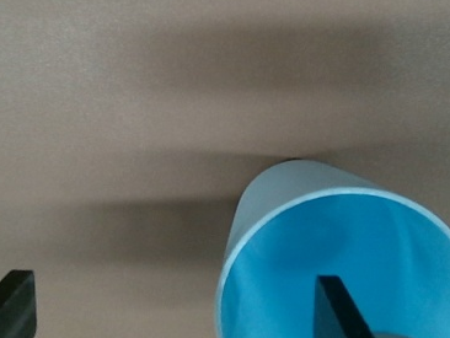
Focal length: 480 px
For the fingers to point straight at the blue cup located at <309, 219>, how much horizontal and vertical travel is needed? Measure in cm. 5.8 centimetres to the right and 1.1 centimetres up
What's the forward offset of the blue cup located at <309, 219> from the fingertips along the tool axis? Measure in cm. Around 5.5 centimetres
